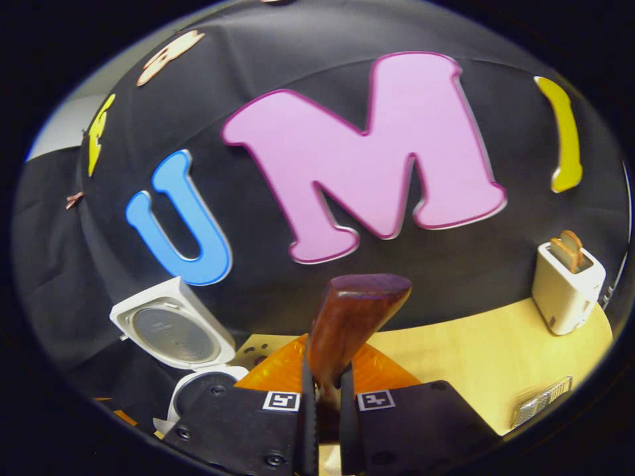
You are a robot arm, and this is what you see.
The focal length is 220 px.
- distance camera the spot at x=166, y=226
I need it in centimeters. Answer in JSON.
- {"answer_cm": 37.3}
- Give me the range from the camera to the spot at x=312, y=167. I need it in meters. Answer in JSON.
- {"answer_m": 0.263}
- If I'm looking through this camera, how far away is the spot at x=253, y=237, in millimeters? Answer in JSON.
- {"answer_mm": 346}
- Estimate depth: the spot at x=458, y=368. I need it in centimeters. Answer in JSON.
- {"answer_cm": 29.1}
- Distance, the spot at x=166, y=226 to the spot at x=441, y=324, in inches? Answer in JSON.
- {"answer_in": 28.0}
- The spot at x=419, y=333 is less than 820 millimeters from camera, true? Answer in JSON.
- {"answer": true}
